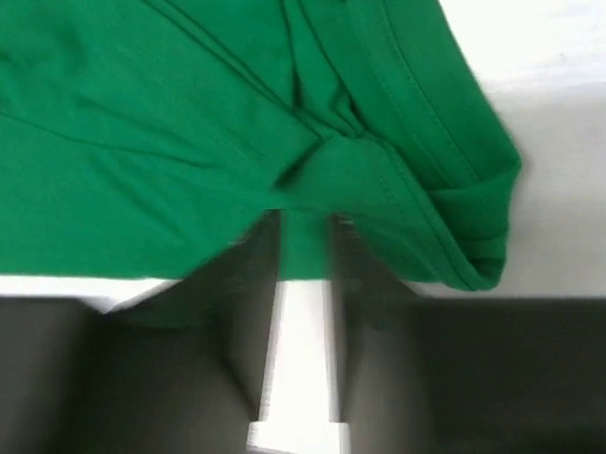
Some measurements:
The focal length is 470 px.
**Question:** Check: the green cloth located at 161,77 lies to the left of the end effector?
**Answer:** yes

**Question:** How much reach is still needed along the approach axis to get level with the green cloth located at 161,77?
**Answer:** 5.9 centimeters

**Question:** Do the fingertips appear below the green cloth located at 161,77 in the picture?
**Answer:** yes

